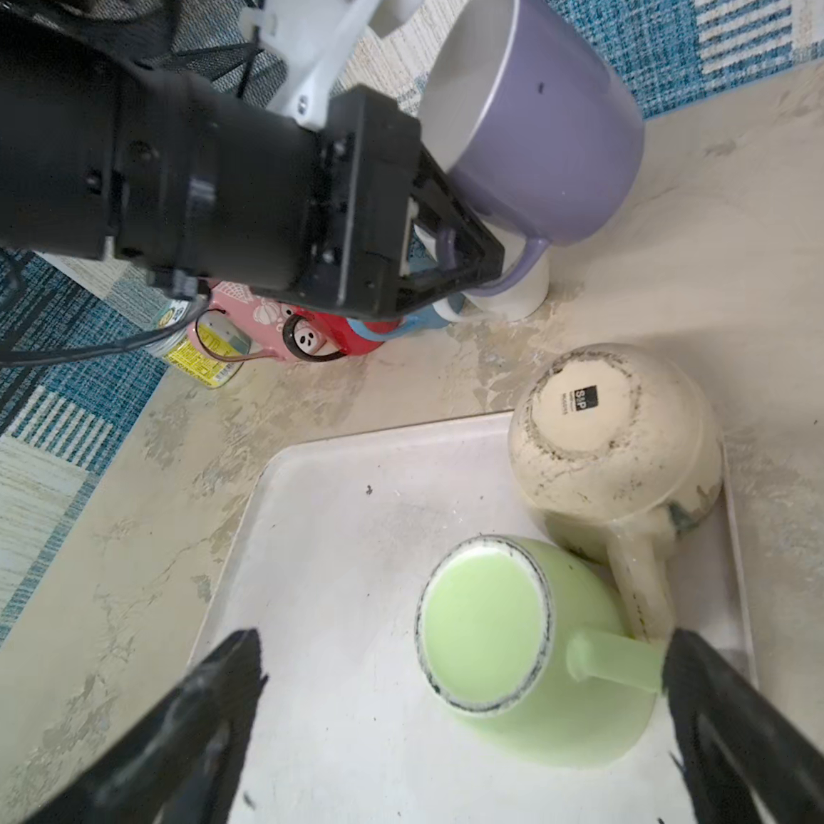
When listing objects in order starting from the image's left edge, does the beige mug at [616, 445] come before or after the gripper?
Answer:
after
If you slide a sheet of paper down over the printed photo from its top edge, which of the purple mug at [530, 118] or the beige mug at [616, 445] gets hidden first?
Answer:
the purple mug
